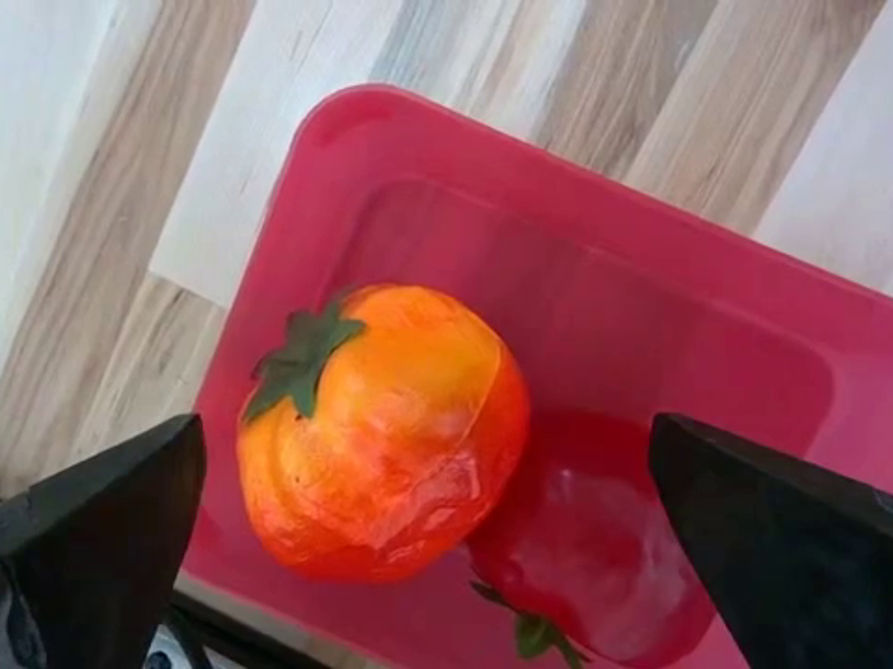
**Please find the distance between the orange tomato and the gripper's fingertips.**
~17 millimetres

**From the fingertips, how far forward (along the gripper axis) is the red basket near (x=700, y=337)?**
~89 millimetres

